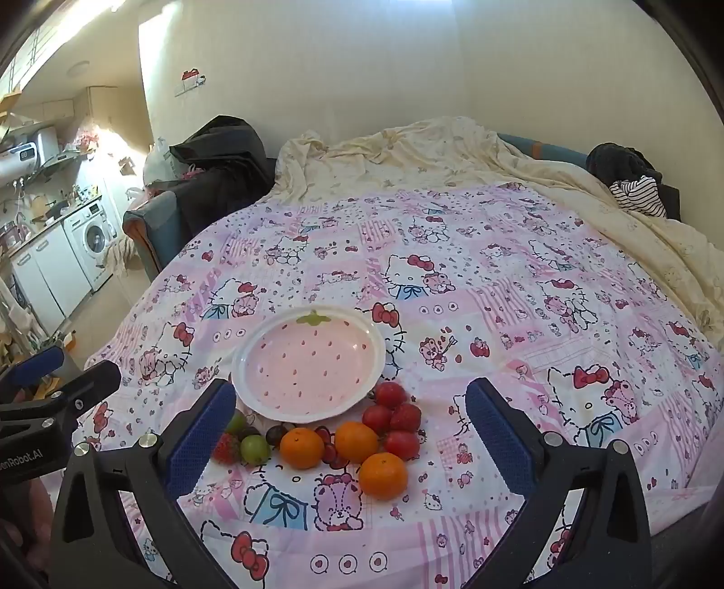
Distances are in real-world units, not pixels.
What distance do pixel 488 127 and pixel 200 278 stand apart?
1.651m

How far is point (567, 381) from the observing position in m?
0.251

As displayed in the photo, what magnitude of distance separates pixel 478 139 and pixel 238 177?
3.962 feet

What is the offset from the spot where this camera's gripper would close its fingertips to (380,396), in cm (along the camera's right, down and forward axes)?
(3.1, 6.5, 15.4)

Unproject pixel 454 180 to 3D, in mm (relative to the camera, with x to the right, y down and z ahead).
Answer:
(427, -497, 1014)

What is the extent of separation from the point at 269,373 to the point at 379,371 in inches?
5.88

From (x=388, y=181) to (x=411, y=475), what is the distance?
3.488 feet

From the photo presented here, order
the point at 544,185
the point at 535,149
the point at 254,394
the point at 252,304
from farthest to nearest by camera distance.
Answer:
the point at 535,149 > the point at 544,185 > the point at 252,304 > the point at 254,394

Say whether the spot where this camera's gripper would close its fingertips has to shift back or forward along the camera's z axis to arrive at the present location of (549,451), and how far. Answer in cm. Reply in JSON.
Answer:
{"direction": "back", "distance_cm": 7.4}

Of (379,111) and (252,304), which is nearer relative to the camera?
(252,304)

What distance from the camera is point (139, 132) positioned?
203.7 centimetres

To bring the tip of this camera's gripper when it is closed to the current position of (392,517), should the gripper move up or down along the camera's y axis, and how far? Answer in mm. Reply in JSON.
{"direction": "down", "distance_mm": 144}

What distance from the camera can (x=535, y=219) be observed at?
2.043 ft

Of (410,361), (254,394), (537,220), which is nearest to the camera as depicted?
(254,394)

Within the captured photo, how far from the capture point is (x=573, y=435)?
0.192 m

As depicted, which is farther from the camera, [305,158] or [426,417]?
[305,158]

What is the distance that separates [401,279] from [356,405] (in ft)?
0.803

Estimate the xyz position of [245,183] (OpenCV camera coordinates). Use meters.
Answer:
(-0.484, -0.541, 1.135)

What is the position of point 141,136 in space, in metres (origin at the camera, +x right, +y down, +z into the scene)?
(-2.417, -1.905, 2.101)

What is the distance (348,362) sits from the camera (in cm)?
36.1

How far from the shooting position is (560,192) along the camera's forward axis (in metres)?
0.657

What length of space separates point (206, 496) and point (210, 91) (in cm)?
186.9

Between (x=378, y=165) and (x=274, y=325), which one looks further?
(x=378, y=165)

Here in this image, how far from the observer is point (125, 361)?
34.9 cm

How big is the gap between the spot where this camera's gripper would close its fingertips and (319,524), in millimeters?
164

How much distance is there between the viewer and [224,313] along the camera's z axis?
0.430 m

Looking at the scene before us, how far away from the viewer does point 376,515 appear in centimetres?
18.3
